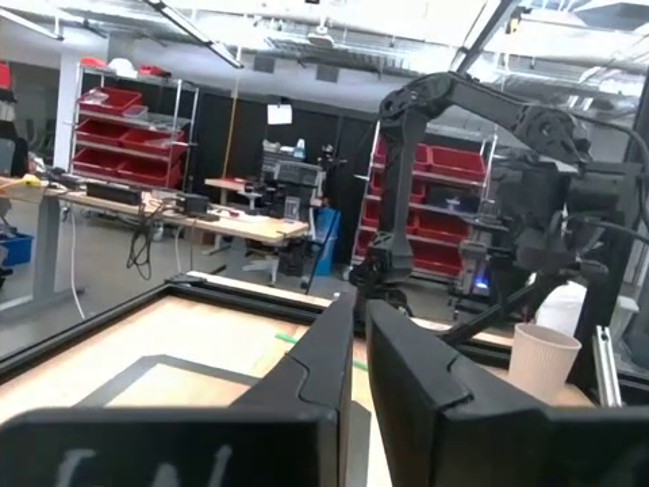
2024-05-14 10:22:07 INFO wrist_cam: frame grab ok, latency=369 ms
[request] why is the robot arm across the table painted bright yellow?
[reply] It isn't yellow, the robot arm across the table is black.
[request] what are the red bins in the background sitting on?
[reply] The red bins are on metal wire shelving racks.
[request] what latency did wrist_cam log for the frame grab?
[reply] The wrist_cam frame grab latency was 369 ms.
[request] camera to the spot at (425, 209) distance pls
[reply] 4.11 m
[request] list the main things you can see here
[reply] A black gripper, a black robot arm, a pale cup, a wooden work surface with dark edging, desks, and shelves of red bins.
